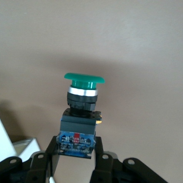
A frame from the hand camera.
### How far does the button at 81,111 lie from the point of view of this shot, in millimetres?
145 mm.

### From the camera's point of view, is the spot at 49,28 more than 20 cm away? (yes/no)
Yes.

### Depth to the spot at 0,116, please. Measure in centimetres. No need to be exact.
42 cm.

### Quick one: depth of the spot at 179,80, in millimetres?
347 mm.

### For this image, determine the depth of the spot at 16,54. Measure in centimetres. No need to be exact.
37 cm.

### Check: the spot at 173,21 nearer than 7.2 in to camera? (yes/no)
No.

